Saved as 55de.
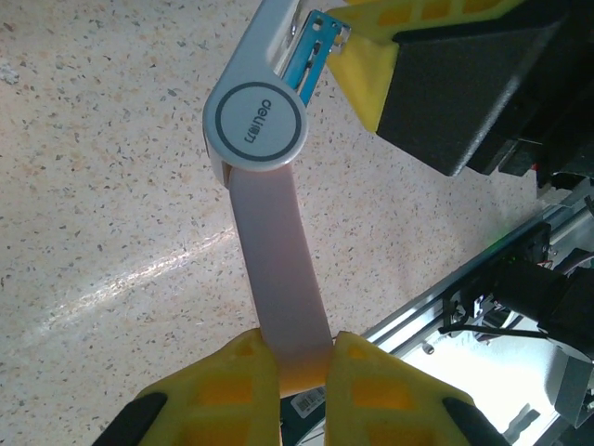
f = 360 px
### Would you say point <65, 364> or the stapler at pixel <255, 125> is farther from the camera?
point <65, 364>

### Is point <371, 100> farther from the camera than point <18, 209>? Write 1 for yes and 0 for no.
0

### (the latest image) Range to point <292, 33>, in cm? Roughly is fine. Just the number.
11

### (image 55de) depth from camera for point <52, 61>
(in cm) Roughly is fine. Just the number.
17

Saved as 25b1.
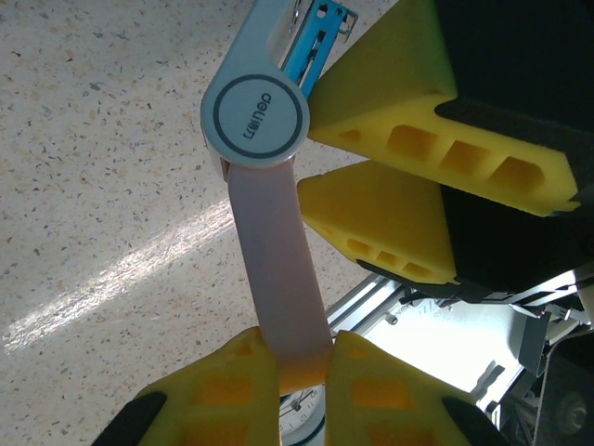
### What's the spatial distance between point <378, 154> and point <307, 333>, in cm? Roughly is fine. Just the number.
5

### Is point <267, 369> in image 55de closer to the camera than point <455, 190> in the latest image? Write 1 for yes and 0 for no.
1

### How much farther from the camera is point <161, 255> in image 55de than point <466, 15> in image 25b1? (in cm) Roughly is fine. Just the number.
15

